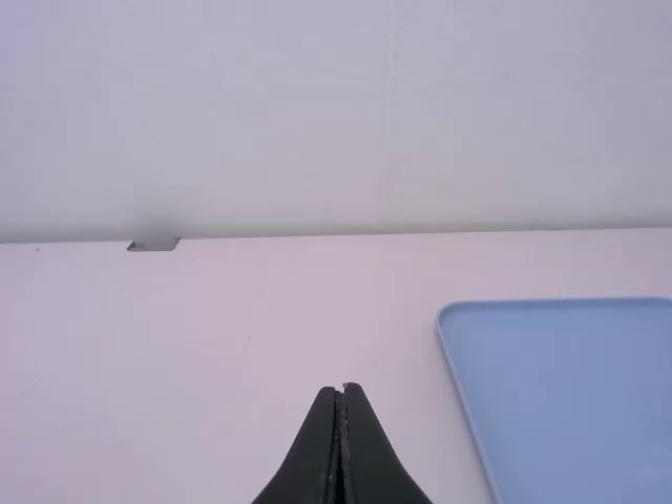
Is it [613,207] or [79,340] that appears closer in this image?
[79,340]

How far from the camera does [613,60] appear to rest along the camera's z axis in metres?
0.486

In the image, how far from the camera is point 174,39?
0.472 metres

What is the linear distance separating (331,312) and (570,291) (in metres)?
0.270

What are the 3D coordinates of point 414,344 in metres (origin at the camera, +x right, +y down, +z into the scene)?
(0.073, 0.083, 0.391)

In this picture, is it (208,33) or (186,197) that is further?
(186,197)

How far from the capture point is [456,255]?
0.533 metres

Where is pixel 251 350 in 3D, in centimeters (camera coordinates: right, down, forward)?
(-8.1, 8.8, 38.9)

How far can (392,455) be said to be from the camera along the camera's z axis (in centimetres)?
6.3

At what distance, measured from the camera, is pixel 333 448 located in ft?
0.224

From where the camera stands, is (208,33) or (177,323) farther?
(208,33)

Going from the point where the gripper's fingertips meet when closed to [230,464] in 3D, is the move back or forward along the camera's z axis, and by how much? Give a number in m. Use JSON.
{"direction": "forward", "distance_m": 0.195}

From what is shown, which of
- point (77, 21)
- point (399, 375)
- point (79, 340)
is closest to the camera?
point (399, 375)

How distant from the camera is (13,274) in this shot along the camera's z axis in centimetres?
50.6

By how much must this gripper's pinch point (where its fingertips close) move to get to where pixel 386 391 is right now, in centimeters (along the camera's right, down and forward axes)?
(4.1, 7.7, 24.9)

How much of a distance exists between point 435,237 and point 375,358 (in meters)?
0.252

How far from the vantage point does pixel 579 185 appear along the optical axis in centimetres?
56.9

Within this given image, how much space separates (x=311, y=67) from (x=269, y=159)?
127mm

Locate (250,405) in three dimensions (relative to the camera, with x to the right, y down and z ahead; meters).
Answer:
(-0.071, 0.121, 0.334)

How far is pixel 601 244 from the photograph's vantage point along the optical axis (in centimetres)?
55.1

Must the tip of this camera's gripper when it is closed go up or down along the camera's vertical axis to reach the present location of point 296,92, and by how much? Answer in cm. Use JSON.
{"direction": "up", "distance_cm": 23.6}

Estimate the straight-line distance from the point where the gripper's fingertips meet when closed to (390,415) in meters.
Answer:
0.249

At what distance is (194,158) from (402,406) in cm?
41.1

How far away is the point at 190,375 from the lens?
0.362 meters

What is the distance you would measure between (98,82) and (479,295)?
1.700 ft

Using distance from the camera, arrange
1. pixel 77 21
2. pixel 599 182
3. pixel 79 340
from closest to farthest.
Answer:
1. pixel 79 340
2. pixel 77 21
3. pixel 599 182

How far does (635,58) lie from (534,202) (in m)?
0.200
